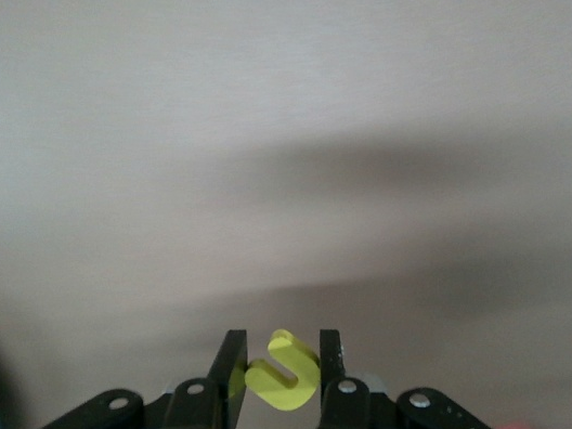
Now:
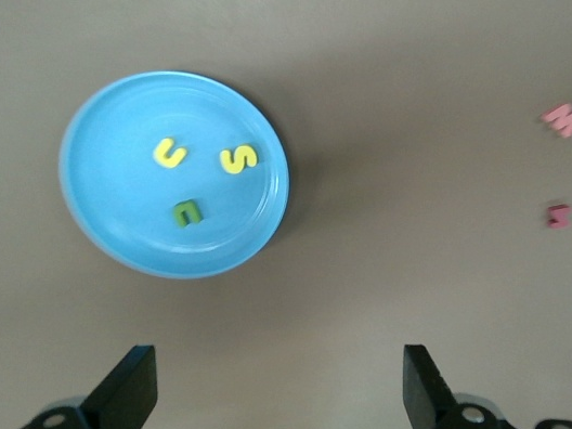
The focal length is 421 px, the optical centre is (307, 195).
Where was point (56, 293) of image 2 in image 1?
out of view
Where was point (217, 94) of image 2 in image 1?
out of view
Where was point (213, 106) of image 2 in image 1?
out of view
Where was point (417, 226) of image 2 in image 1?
out of view
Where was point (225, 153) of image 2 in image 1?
out of view
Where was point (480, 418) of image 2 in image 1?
on the gripper
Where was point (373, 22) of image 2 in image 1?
[172, 241]
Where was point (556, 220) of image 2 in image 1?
out of view
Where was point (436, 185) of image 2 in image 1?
out of view
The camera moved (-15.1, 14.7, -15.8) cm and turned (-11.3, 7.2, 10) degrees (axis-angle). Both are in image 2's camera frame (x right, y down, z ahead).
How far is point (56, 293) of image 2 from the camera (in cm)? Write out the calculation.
In image 1: out of view, so can't triangulate
Depth ≈ 43.0 cm
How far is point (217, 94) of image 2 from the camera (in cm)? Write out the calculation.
In image 1: out of view, so can't triangulate
Depth ≈ 35.7 cm
